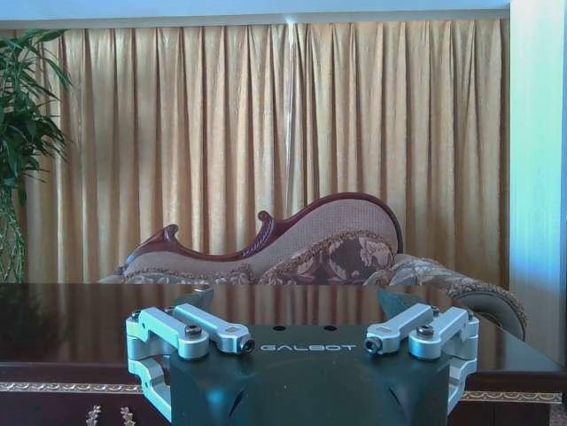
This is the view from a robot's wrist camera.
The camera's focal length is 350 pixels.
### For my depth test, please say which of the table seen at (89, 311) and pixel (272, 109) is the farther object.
pixel (272, 109)

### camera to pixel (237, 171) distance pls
8.5 ft

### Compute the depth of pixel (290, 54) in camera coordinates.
8.3 ft

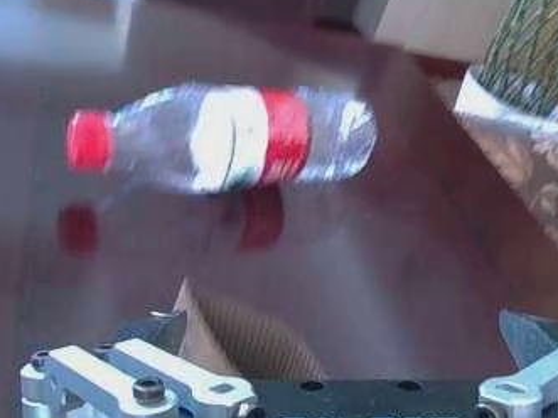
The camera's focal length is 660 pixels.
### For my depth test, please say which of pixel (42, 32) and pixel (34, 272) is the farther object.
pixel (42, 32)

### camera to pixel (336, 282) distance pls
1.3 ft

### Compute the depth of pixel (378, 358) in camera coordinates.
1.2 ft

